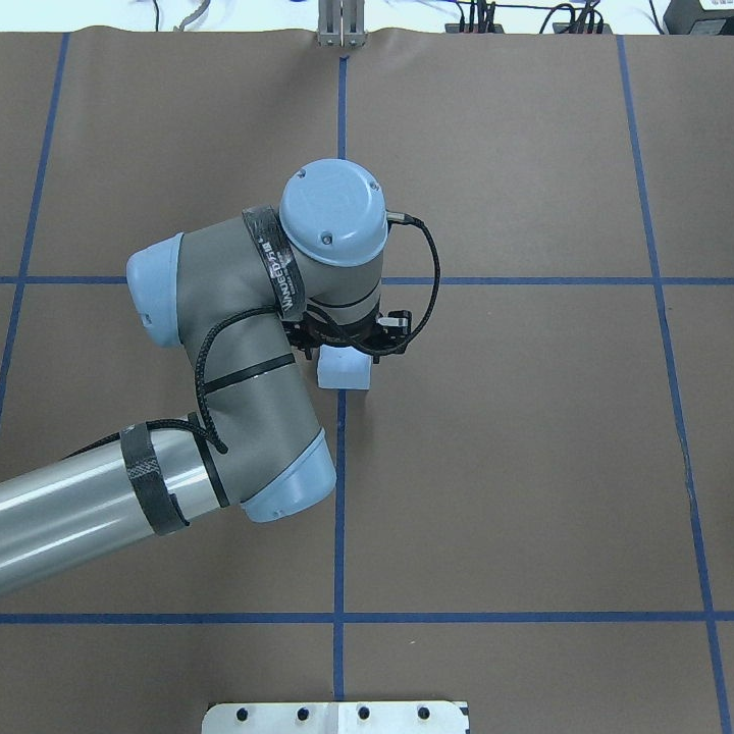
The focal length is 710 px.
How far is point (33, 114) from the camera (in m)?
0.983
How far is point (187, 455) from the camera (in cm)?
49.9
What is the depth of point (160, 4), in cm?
119.8
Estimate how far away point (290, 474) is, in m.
0.511
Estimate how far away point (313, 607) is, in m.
0.763
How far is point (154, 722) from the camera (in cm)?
72.0
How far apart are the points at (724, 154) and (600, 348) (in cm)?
35.4
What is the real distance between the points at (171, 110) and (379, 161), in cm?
29.8
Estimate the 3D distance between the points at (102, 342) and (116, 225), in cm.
16.5
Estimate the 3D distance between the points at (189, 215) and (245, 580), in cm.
47.0
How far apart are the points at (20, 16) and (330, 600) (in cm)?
106.7
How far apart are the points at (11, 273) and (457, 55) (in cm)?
68.0
